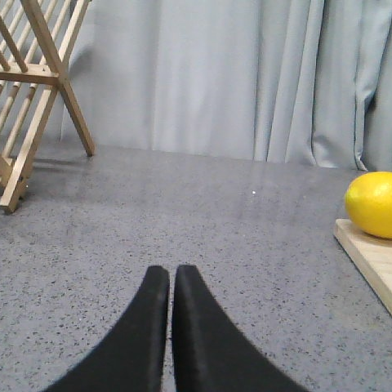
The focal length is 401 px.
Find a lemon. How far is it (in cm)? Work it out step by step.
Position in the image: (389, 205)
Opposite edges: (389, 171), (389, 238)
Span in the image = 238 - 171 = 67 px
Real span ≈ 6.3 cm
Depth = focal length · real span / span in the image = 401 · 6.3 / 67 = 37.7 cm
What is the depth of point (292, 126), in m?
0.734
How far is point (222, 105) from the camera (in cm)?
74.4
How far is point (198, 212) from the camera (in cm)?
48.6
